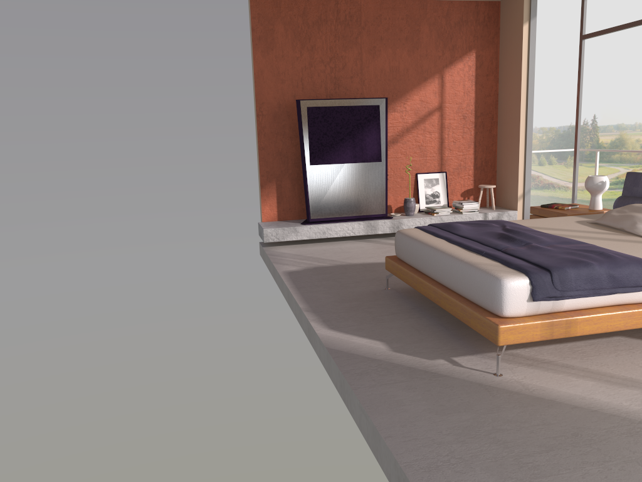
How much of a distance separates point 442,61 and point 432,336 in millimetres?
5036

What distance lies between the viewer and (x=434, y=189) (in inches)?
314

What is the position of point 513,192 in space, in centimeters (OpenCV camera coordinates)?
(270, -67, 780)

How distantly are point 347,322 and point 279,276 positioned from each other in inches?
68.1

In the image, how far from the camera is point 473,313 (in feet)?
11.3

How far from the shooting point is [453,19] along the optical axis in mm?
7641

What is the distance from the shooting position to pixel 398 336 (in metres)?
3.92

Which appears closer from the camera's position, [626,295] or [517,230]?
[626,295]

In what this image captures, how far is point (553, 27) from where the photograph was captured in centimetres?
2207

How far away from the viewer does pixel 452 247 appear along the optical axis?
4071 millimetres

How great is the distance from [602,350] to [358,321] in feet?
5.50

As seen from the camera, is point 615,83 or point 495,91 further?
point 615,83

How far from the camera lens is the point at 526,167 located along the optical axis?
7612mm

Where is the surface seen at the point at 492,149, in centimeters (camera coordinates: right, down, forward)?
(250, -134, 811)

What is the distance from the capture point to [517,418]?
9.02ft

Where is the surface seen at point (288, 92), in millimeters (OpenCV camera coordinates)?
(-434, -1955, 7329)

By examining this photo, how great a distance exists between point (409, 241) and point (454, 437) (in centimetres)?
218

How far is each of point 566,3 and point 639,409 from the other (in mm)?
22891

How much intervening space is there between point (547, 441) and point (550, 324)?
0.88 metres

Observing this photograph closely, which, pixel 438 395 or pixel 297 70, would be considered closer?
pixel 438 395

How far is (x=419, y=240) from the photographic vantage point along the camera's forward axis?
4420mm

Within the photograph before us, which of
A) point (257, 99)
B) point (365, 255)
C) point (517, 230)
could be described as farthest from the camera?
point (257, 99)

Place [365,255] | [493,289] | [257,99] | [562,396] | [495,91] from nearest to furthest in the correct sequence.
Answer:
1. [562,396]
2. [493,289]
3. [365,255]
4. [257,99]
5. [495,91]
